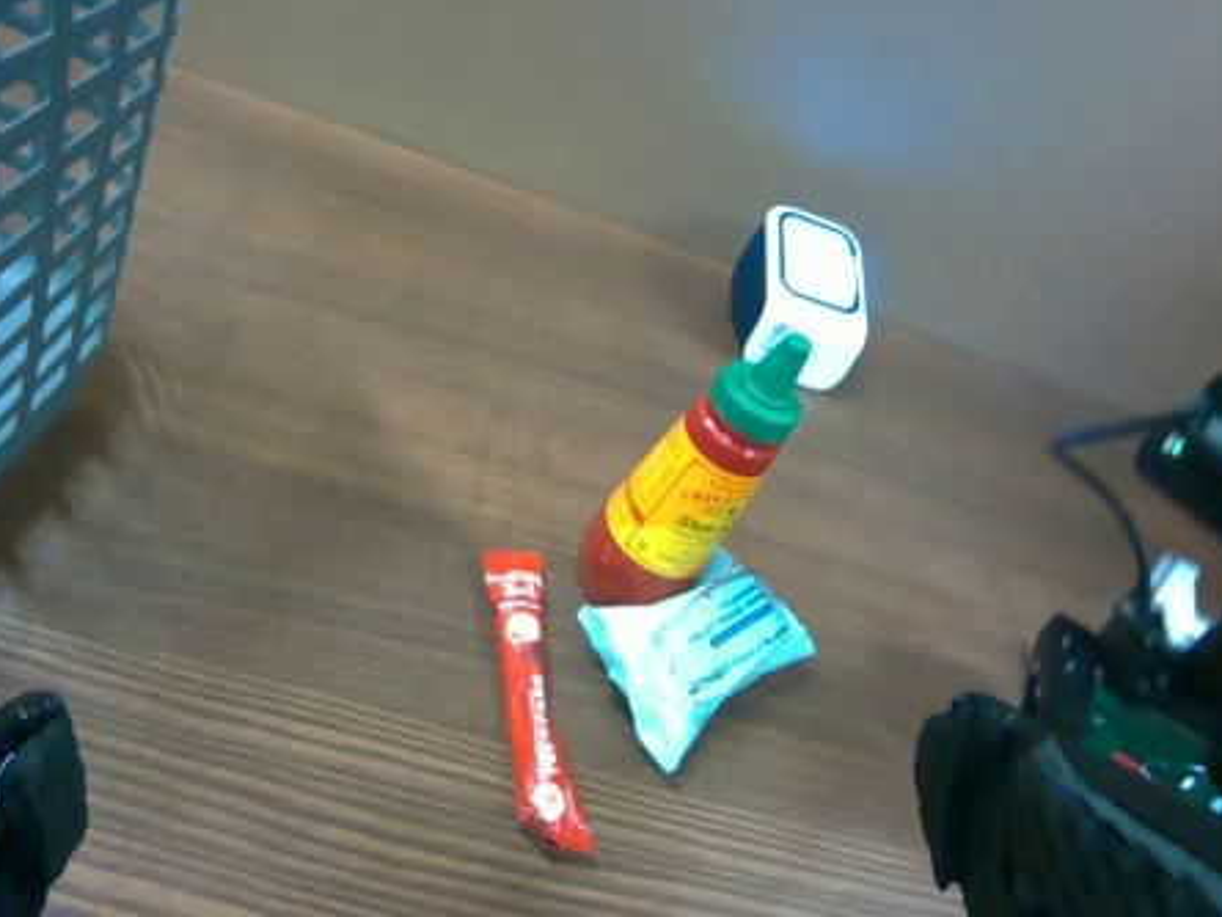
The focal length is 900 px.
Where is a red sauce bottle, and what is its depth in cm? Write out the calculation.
Position in the image: (672, 508)
Opposite edges: (657, 444), (744, 502)
Size in the image = √((744 - 657)² + (502 - 444)²) = 105 px
Real size ≈ 4.9 cm
Distance = focal length × real size / size in the image = 900 × 4.9 / 105 = 42.0 cm
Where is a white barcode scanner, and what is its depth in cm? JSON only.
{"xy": [796, 279], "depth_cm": 68.3}
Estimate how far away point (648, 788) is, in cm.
41.8
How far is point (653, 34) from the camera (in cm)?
68.2
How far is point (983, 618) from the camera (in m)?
0.590
